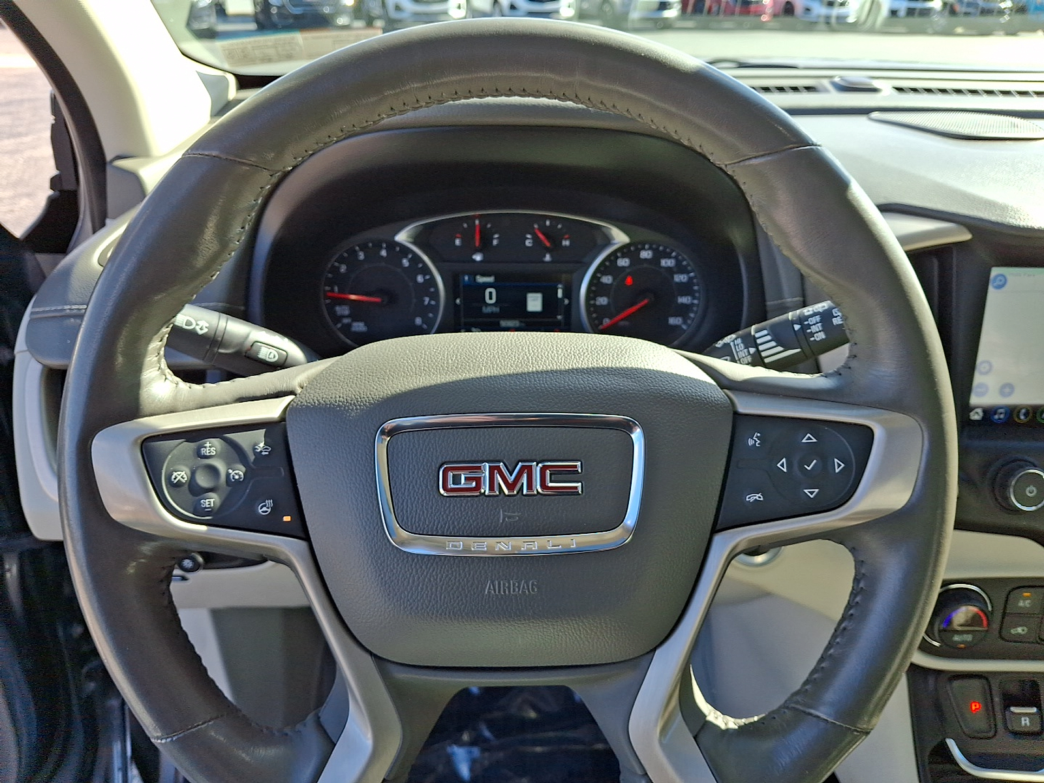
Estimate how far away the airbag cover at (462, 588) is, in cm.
34.4
